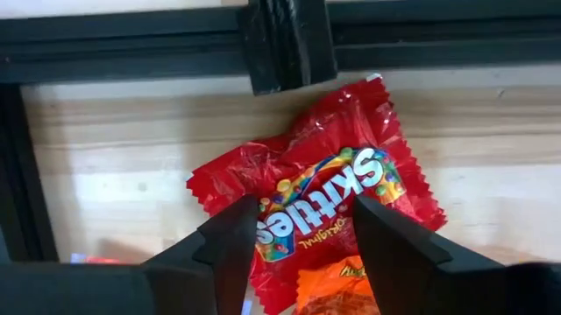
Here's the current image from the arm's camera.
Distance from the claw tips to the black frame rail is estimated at 61 mm.
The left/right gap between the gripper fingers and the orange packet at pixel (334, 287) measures 8 mm to the right.
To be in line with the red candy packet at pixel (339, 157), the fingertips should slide 9 mm to the right.
